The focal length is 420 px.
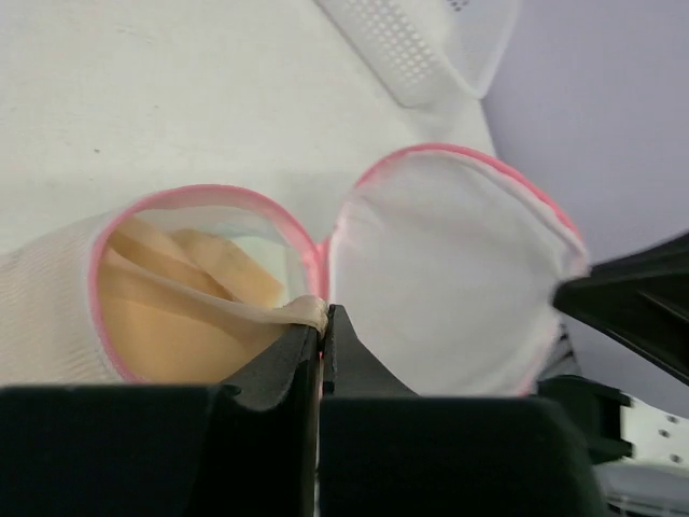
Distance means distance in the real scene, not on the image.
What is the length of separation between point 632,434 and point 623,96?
471 millimetres

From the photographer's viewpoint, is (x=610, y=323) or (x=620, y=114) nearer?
(x=610, y=323)

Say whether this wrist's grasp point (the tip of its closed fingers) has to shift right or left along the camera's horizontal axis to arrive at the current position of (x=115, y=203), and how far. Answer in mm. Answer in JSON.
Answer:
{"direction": "left", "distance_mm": 160}

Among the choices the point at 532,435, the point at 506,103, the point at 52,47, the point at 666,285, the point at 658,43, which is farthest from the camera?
the point at 506,103

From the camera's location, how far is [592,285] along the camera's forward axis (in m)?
0.185

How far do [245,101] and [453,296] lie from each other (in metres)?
0.293

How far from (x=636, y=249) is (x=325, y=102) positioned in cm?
50.1

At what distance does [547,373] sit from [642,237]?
24.3 cm

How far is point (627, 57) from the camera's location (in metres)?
0.593

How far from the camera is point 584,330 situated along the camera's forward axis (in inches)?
27.31

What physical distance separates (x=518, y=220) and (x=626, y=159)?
540 millimetres

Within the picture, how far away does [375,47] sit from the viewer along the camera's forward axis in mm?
503

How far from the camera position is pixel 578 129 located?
0.651m

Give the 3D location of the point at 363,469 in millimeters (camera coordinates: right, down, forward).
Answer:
(1, 15, 30)

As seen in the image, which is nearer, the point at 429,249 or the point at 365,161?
the point at 429,249

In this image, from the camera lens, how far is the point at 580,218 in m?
0.664

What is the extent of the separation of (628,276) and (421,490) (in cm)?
19.4

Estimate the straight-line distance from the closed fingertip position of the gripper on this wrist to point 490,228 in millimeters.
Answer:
104

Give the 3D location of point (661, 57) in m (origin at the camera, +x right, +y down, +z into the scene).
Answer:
(0.432, -0.276, 0.565)

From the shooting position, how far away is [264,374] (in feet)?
0.278

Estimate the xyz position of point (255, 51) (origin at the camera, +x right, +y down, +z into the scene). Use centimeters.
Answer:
(-8.8, -21.2, 42.3)

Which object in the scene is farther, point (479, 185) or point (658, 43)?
point (658, 43)

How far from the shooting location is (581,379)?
43.1cm

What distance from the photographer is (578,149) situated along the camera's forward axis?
65.4 centimetres

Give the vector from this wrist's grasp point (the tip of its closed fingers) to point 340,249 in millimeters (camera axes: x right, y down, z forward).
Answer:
(5, -24, 82)

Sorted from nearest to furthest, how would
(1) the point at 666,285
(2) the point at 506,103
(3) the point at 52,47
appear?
(1) the point at 666,285 → (3) the point at 52,47 → (2) the point at 506,103

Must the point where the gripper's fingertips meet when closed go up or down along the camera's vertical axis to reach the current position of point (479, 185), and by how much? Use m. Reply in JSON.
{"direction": "up", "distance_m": 0.055}
